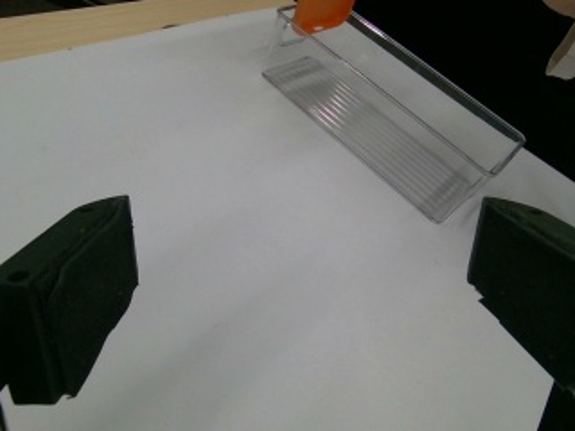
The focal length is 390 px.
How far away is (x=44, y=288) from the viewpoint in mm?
61

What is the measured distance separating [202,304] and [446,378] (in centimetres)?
18.0

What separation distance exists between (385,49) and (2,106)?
37.0 cm

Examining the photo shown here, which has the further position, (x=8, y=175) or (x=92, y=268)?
(x=8, y=175)

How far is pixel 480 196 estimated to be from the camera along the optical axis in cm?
42.5

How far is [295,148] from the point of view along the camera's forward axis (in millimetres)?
381

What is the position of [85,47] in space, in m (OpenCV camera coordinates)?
(-0.199, -0.165, 0.377)

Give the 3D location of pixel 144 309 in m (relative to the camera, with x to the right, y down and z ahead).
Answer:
(-0.090, 0.059, 0.242)

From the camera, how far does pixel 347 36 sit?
449 mm

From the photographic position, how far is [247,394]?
23.0 cm

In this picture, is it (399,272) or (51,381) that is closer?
(51,381)

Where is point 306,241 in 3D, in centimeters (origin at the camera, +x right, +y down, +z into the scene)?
(1.5, 2.1, 31.5)

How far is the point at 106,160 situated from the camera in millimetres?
302

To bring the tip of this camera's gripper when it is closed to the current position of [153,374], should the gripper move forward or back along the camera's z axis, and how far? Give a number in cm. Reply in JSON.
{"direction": "forward", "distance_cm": 10.9}

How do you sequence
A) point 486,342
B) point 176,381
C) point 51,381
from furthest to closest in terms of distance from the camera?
1. point 486,342
2. point 176,381
3. point 51,381

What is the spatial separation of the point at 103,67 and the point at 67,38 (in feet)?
0.280

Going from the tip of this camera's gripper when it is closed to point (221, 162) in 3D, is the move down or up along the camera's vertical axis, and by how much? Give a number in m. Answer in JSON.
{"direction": "up", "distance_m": 0.048}

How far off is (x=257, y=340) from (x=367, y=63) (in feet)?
1.117

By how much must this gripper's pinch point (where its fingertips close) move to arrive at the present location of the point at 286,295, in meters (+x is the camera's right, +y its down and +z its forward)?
(-0.008, 0.055, 0.167)

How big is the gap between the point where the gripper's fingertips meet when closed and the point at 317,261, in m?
0.197

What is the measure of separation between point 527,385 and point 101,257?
1.086ft

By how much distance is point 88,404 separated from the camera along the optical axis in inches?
7.95

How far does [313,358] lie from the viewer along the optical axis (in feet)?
0.842

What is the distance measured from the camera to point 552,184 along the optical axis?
486 millimetres

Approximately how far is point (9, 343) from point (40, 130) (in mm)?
295

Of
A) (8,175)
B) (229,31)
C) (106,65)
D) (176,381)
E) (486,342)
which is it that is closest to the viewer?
(176,381)

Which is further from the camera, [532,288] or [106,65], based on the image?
[106,65]
